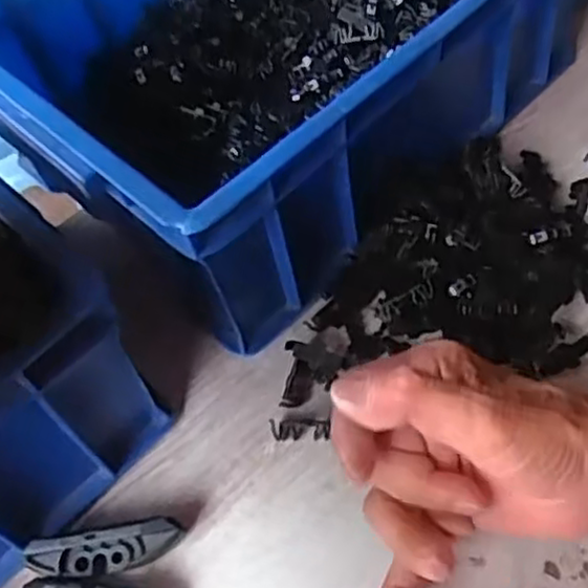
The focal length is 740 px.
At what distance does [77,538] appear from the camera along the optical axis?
362mm

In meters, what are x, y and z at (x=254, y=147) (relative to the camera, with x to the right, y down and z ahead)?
(-0.021, -0.080, 0.401)

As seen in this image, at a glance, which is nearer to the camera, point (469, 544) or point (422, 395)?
point (422, 395)

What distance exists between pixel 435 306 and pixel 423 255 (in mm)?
44

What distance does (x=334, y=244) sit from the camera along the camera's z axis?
432 millimetres

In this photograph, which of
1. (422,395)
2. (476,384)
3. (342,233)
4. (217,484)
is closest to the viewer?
(422,395)

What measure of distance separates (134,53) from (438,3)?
0.207 m

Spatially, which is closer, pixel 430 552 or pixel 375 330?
pixel 430 552

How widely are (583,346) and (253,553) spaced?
199 mm

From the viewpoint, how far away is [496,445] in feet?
0.925

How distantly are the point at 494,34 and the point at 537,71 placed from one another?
105 mm

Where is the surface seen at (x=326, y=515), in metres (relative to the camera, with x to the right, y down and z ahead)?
(0.016, 0.105, 0.367)

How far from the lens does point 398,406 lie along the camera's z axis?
281mm

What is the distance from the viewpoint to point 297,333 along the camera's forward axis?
42.5cm

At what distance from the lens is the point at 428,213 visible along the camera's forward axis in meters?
0.416

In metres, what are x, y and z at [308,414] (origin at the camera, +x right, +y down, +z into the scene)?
(0.009, 0.063, 0.399)

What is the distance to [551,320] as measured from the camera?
1.291 ft

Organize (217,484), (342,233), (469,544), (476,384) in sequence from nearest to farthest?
(476,384) < (469,544) < (217,484) < (342,233)

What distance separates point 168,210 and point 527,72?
0.291m

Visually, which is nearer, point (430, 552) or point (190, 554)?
point (430, 552)

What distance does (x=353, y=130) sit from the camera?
0.363 metres

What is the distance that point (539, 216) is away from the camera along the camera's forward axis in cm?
40.5

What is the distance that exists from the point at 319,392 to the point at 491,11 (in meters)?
0.228
